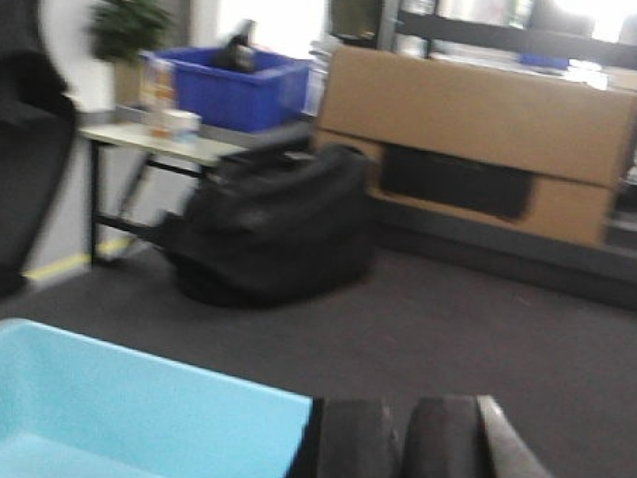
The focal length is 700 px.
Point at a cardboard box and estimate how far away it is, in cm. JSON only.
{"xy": [564, 131], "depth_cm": 99.9}
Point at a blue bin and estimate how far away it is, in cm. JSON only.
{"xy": [113, 473], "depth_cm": 54.5}
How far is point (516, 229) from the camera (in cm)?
104.3
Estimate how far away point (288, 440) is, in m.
0.500
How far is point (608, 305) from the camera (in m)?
1.022
